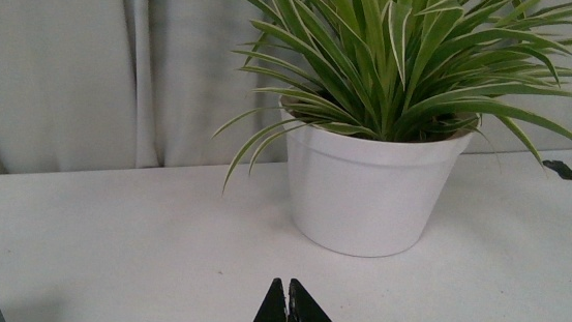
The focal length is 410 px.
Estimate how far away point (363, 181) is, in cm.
34.3
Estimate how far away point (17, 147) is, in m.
0.534
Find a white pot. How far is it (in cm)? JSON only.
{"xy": [370, 185], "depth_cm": 34.4}
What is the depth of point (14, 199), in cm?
49.3
